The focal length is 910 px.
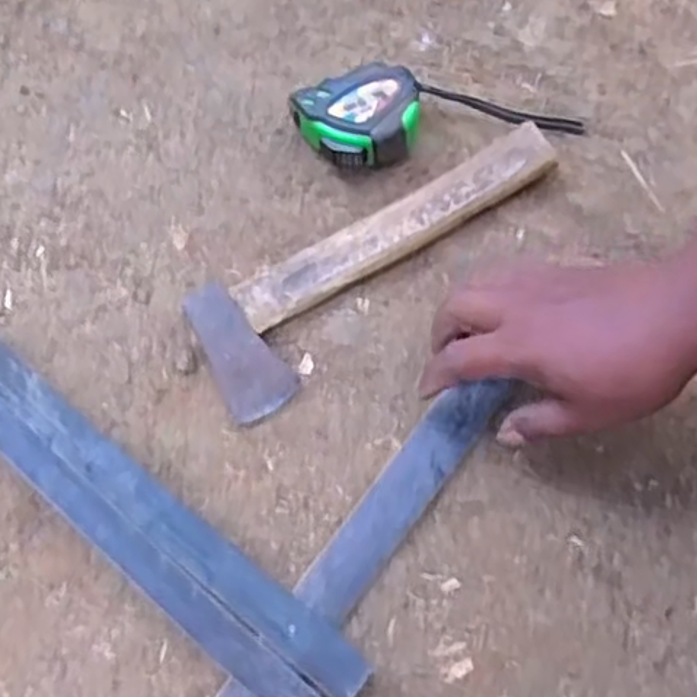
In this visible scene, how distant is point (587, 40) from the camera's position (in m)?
0.664

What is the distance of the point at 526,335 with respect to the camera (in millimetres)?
491

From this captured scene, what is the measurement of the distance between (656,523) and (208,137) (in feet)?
1.262

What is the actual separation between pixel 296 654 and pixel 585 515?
190 millimetres

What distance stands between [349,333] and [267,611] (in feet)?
0.579

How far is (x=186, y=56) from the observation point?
646 mm

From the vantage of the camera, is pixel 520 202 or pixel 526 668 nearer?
pixel 526 668

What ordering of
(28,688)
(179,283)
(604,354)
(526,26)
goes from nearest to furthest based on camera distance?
(604,354), (28,688), (179,283), (526,26)

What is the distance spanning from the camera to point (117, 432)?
0.565 meters

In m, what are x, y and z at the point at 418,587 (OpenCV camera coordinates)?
(0.040, 0.139, 0.545)

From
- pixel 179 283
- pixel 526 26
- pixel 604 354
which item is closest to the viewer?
pixel 604 354

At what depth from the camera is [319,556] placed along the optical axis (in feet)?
1.756

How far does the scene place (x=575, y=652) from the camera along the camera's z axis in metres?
0.537

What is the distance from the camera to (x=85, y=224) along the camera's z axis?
0.607 metres

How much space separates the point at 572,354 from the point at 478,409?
0.339 ft

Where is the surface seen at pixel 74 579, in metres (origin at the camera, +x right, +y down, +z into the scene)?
(-0.162, 0.136, 0.541)

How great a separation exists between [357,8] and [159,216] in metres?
0.221

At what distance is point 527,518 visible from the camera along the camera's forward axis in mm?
558

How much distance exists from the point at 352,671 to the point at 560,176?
13.74 inches

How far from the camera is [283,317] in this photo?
582 mm

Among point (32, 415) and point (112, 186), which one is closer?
point (32, 415)

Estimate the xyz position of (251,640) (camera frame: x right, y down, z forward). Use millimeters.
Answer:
(-54, 161, 514)

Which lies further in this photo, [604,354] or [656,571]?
[656,571]
